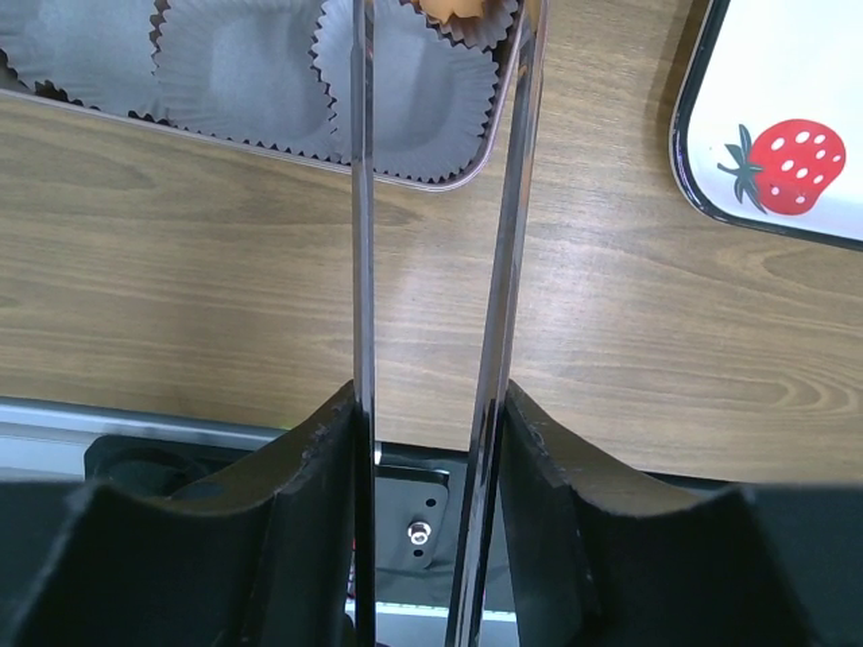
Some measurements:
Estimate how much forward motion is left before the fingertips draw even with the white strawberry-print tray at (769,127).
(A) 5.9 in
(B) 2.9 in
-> (A)
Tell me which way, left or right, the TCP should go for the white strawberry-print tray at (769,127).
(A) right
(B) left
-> (A)
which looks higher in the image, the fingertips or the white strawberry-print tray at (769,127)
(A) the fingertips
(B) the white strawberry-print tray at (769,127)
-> (B)
